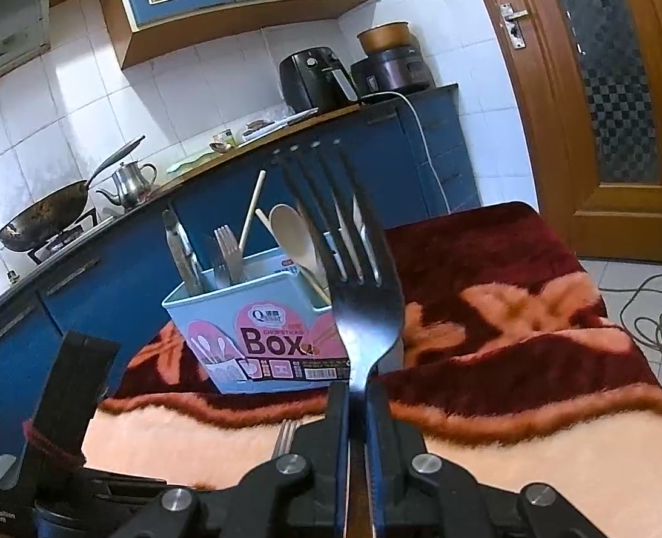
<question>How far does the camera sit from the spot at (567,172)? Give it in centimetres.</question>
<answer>115.7 cm</answer>
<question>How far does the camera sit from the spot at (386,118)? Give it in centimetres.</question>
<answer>120.8 cm</answer>
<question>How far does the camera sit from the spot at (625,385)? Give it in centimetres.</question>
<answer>17.5 cm</answer>
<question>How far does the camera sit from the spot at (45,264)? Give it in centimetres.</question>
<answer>64.1 cm</answer>
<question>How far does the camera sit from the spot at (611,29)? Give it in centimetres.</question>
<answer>76.7 cm</answer>
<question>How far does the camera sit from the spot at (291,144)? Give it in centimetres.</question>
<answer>99.2 cm</answer>
